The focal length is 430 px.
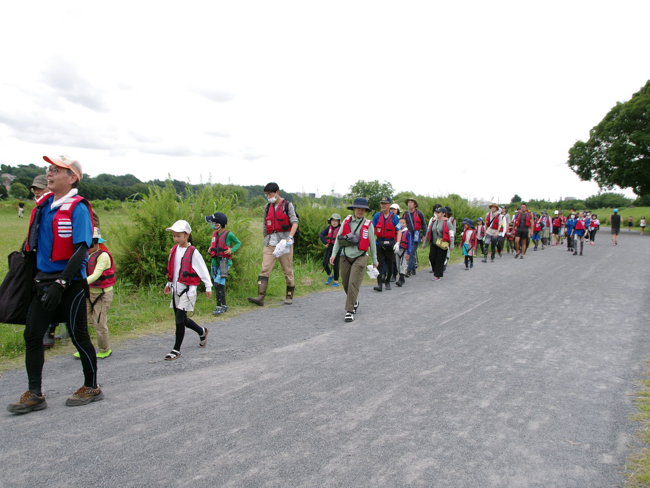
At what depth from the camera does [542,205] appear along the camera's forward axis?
1739 inches

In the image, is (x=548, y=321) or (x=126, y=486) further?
(x=548, y=321)

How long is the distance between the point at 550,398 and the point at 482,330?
8.21 feet

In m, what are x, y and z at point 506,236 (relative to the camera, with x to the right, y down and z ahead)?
(8.56, -0.35, 20.56)

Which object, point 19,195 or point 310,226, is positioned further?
point 19,195

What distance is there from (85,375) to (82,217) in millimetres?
1465

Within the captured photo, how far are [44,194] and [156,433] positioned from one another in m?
2.33

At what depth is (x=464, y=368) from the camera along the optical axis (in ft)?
16.7

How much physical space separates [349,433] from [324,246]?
36.0 ft

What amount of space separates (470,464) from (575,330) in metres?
4.92

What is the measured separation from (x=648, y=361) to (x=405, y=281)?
6768 mm

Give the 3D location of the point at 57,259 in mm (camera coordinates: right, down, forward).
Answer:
(-2344, 133, 3650)

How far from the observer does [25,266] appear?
3.68 meters

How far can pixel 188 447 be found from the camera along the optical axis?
315cm

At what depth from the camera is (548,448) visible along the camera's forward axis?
339 centimetres

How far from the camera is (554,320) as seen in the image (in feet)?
25.0

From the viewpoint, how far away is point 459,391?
440 centimetres

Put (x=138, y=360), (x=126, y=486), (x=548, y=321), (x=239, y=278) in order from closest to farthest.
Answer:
(x=126, y=486), (x=138, y=360), (x=548, y=321), (x=239, y=278)

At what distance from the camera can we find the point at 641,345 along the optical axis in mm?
6267

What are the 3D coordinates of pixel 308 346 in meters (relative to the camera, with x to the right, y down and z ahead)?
(-0.23, 1.41, 5.83)

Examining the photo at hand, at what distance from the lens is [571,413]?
401 cm

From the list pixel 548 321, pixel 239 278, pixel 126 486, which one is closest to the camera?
pixel 126 486

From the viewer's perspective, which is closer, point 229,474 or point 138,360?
point 229,474
